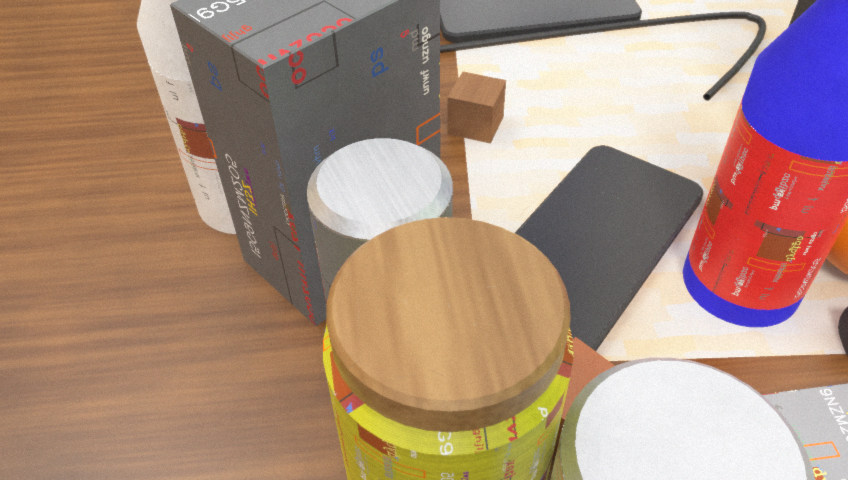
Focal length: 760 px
**Measure the straight-line distance from the block @ <476, 107> to the box @ <304, 108>. Tell me briefly.**
It comes to 19.1 cm.

**Guess how far the box @ <304, 108> is from the lens. Tell me briefly.**
It's 30.5 cm away.

**Could you check which is nearer to the camera, pixel <38, 447> or the phone @ <609, 232>? Tell me briefly.**
Pixel <38, 447>, it seems.

**How far apart, point to point, are the phone @ <609, 232> and pixel <352, 222>? Tell me briefly.**
Straight line: 21.0 cm.

